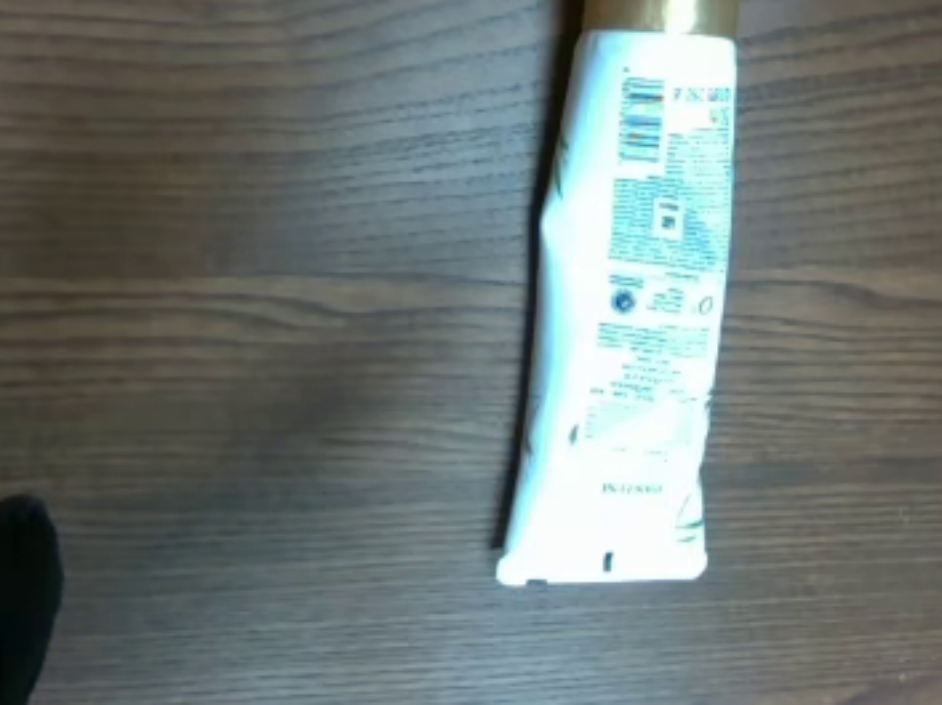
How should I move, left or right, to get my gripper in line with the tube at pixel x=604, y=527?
Right, as far as I can tell.

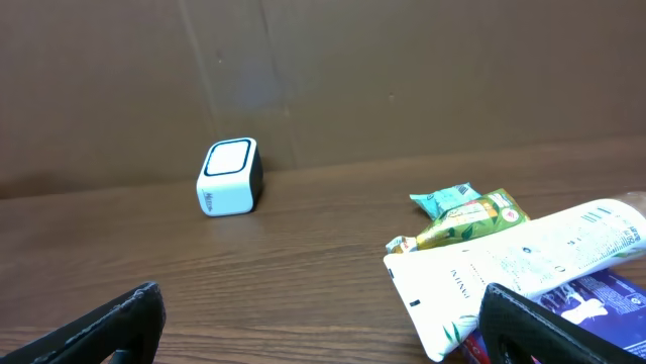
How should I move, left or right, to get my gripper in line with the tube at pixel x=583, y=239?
Right, as far as I can tell.

